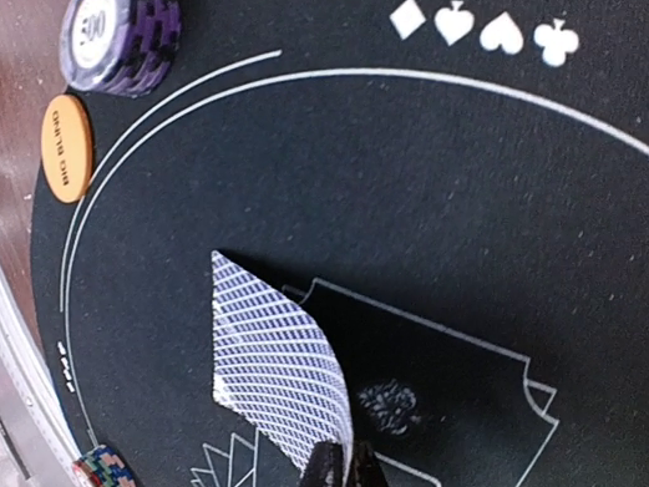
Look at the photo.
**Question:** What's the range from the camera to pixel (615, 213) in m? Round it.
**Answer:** about 0.07 m

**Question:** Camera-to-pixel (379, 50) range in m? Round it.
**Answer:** about 0.09 m

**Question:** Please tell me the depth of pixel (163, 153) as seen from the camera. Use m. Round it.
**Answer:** about 0.13 m

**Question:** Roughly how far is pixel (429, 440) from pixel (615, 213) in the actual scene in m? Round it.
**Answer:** about 0.08 m

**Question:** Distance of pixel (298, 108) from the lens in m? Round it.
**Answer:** about 0.10 m

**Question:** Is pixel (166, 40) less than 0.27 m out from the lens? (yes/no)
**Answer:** yes

